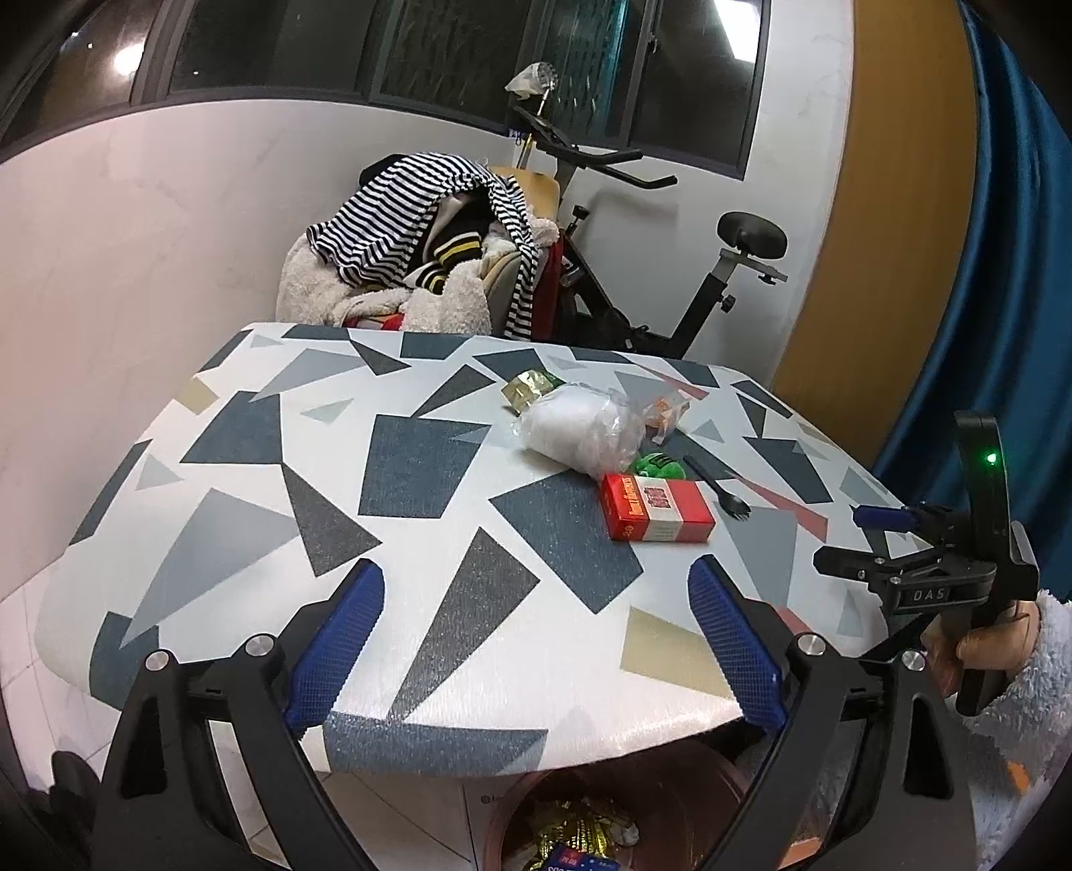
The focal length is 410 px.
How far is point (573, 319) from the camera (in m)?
1.26
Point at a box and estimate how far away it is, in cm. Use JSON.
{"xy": [642, 509], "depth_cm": 31.0}
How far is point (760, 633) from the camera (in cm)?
7.7
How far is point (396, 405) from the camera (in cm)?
42.0
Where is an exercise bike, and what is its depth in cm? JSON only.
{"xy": [754, 240], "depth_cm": 84.6}
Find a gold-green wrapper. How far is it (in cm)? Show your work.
Location: (530, 385)
Opposite edges: (508, 401), (549, 373)
Size in pixels = √((549 - 508)² + (401 - 373)²) = 50 px
True size ≈ 5.6 cm
Depth = focal length · true size / size in pixels = 410 · 5.6 / 50 = 45.9 cm
